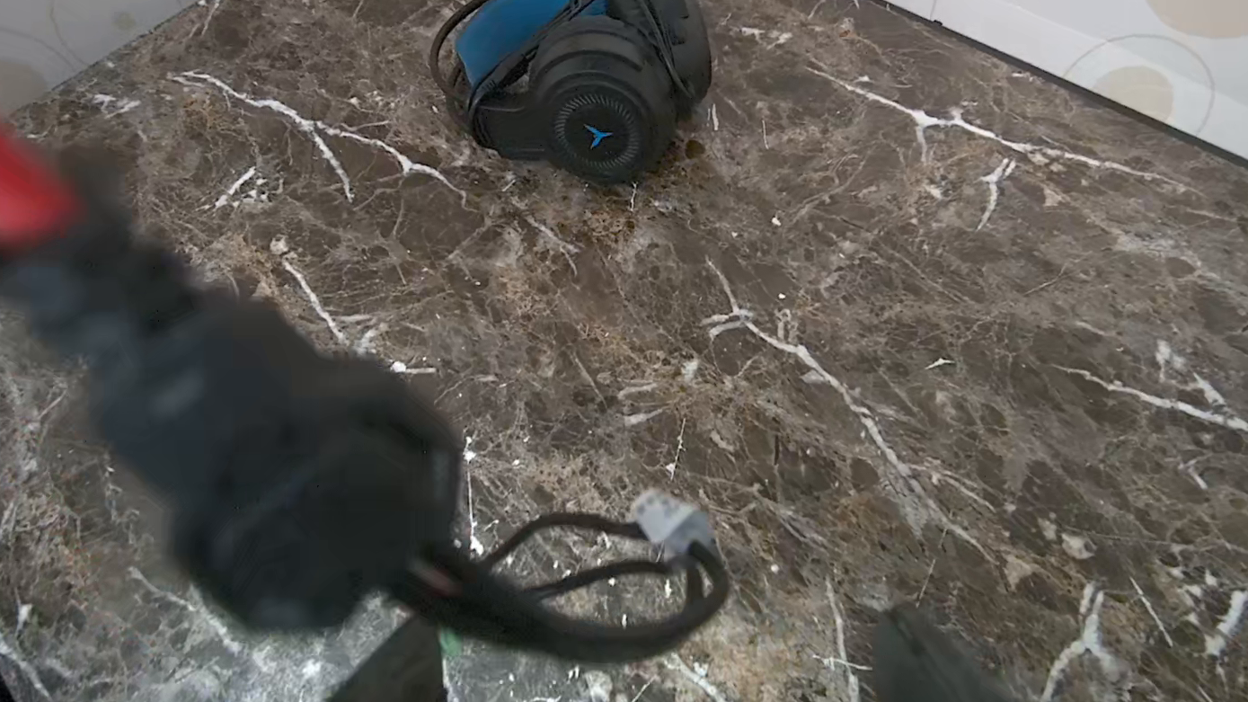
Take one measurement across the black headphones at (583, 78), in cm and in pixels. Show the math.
True size: about 17.9 cm
Opposite edges: (456, 116), (709, 41)
Apparent size = sqrt((709 - 456)^2 + (116 - 41)^2) = 264 px
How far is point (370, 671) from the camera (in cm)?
7.7
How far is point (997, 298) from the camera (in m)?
0.39
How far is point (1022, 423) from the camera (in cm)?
34.8
